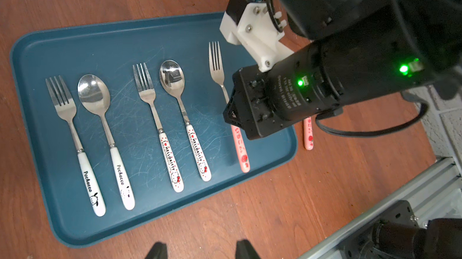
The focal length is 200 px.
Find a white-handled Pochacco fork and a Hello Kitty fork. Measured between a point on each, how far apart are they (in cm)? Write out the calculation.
White-handled Pochacco fork: at (90, 181), depth ≈ 24.5 cm
Hello Kitty fork: at (157, 124), depth ≈ 28.6 cm
Offset across the image ≈ 10.1 cm
Depth offset = 28.6 − 24.5 = 4.1 cm
Distance = √(offset across the image² + depth offset²) = √(10.1² + 4.1²) = 10.9 cm
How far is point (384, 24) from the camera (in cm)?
12.0
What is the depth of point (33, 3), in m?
0.274
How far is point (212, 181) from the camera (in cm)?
30.1
